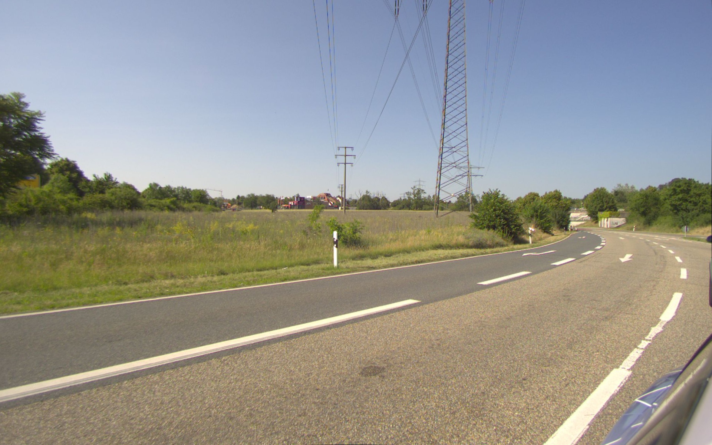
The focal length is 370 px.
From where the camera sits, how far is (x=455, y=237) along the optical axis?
20144mm

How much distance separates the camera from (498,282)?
892cm

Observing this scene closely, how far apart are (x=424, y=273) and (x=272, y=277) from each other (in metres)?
4.21

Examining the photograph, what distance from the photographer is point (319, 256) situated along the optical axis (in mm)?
13112

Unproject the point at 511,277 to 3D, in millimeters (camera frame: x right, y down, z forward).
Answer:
(4228, 1506, 9717)

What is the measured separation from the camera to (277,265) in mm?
11620

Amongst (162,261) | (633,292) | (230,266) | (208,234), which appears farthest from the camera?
(208,234)

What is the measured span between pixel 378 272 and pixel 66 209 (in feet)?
113

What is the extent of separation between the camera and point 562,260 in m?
14.2

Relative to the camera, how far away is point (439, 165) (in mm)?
64291

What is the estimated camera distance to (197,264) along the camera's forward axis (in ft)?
37.6

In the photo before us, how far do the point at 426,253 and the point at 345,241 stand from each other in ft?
12.2

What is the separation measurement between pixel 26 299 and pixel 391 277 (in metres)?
7.47

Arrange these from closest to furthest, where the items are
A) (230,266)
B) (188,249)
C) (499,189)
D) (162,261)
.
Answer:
(230,266) < (162,261) < (188,249) < (499,189)

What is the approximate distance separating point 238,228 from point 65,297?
18.6 meters

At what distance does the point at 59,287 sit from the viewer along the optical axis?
25.9 ft

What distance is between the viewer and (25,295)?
7.26 meters

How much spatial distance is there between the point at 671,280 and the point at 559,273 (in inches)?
97.2

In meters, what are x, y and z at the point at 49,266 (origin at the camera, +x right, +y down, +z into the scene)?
(-8.00, 1.22, 9.75)

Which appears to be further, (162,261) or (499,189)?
(499,189)

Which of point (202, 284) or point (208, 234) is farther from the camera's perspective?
point (208, 234)

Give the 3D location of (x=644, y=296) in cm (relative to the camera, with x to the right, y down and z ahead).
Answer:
(585, 150, 734)

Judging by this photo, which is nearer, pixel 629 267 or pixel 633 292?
pixel 633 292
